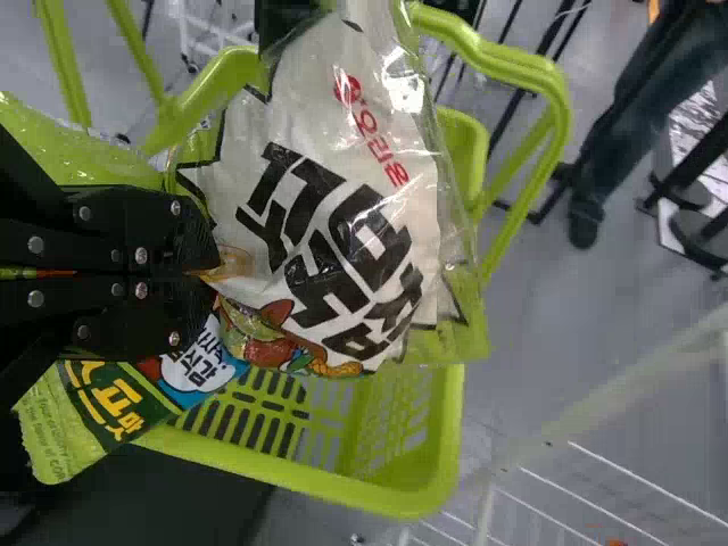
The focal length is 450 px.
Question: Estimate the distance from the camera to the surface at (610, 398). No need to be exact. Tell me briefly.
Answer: Depth: 313 mm.

